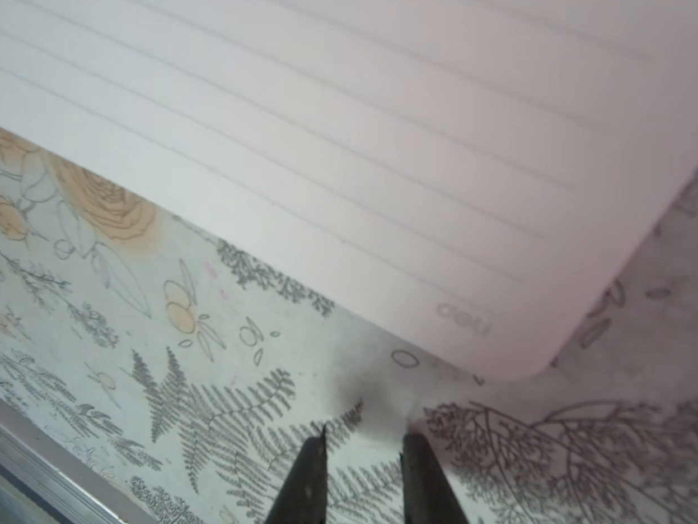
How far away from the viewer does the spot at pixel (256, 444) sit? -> Estimated at 5.2 in.
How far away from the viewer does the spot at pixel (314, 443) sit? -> Estimated at 3.6 in.
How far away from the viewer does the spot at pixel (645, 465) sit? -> Estimated at 3.0 in.
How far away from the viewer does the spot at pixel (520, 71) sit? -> Estimated at 2.0 in.
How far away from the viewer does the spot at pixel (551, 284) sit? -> Estimated at 2.6 in.
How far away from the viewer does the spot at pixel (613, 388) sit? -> Estimated at 2.8 in.
